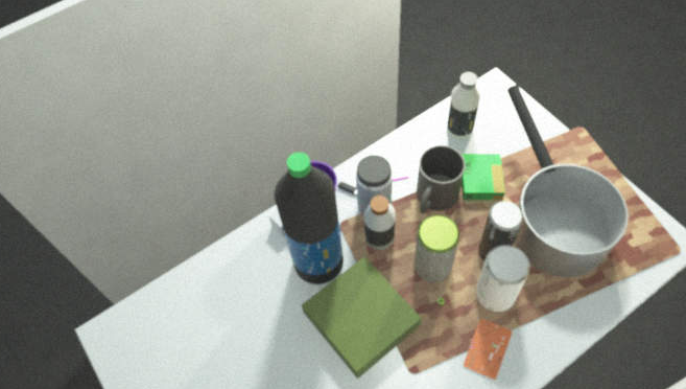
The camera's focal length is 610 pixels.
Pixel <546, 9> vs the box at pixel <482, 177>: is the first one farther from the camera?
yes
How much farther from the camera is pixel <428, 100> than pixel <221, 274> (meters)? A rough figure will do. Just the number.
1.06
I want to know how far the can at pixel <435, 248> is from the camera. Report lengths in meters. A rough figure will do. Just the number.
0.94
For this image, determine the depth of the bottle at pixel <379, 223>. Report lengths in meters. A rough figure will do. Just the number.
1.00
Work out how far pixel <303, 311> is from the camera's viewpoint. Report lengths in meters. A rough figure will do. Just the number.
1.01
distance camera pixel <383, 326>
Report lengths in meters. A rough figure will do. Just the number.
0.96
